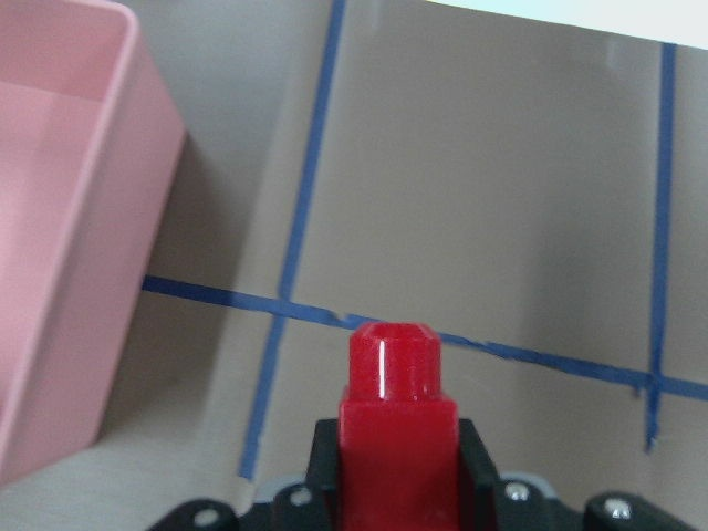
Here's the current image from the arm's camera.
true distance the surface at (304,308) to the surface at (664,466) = 23.6 cm
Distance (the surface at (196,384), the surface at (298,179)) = 14.7 cm
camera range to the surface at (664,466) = 30.4 cm
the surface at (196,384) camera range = 31.8 cm
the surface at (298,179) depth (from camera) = 34.6 cm
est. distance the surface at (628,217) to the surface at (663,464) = 15.3 cm
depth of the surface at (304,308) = 32.7 cm
